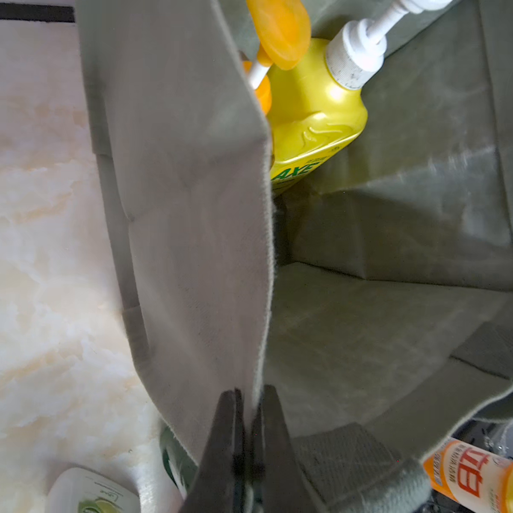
In the left-right direction, the bag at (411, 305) is displaced from the claw by 13.0 cm to the right.
The left/right displacement of the bottle at (493, 485) relative to the tool tip is 23.1 cm to the right.
